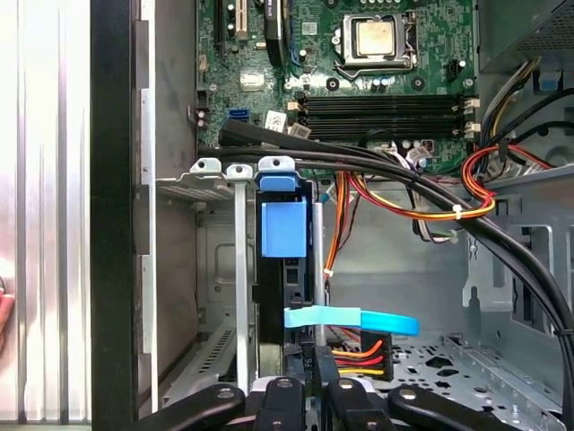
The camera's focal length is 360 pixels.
Which one is more in the foreground, the surface at x=499, y=215 or the surface at x=460, y=269?
the surface at x=499, y=215
Which one is more in the foreground, the surface at x=265, y=210 or the surface at x=435, y=247?
the surface at x=265, y=210
Which one is more in the foreground, the surface at x=130, y=210 or the surface at x=416, y=398?
the surface at x=416, y=398
Taking depth into account, what's the distance between the surface at x=416, y=398 and the surface at x=499, y=215 in millimeters?
227 millimetres
Tell me the distance between the surface at x=435, y=247 and the surface at x=398, y=250. I need it in millimeters.
34 millimetres
What depth would a depth sensor at the camera report for the surface at x=398, y=250 in millimeters?
324 millimetres
Between the surface at x=460, y=269 and the surface at x=130, y=210, how far is it in millimeters?
287 millimetres
